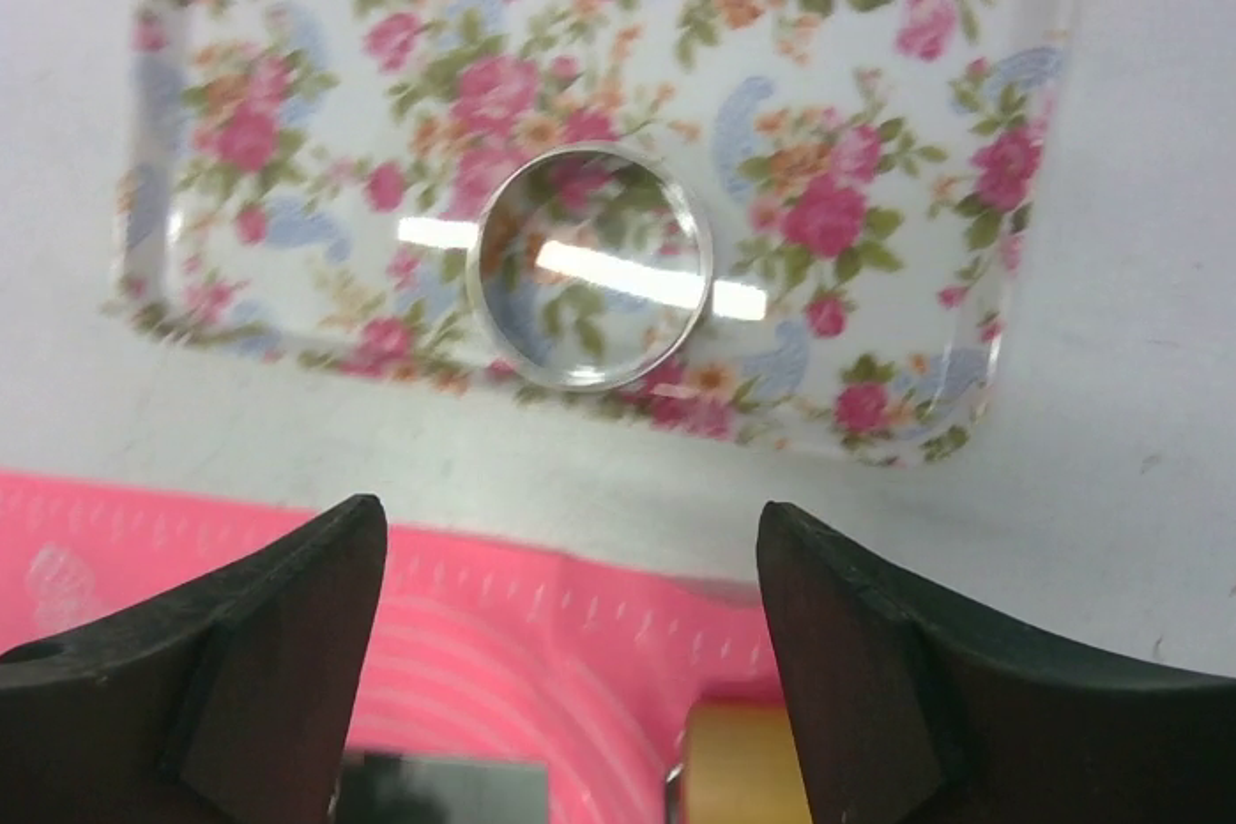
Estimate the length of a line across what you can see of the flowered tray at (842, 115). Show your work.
Physical span ~ 30.3 cm
Edge pixels: (121, 232), (1024, 232)
Span in pixels = 1024 - 121 = 903 px
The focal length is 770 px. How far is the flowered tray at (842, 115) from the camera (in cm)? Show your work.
Distance = focal length * physical span / span in pixels = 770 * 30.3 / 903 = 25.8 cm
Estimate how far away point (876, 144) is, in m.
0.23
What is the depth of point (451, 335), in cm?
26.4
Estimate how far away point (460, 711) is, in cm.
27.6
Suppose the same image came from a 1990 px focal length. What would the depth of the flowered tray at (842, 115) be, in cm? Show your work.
Distance = focal length * physical span / span in pixels = 1990 * 30.3 / 903 = 66.8 cm
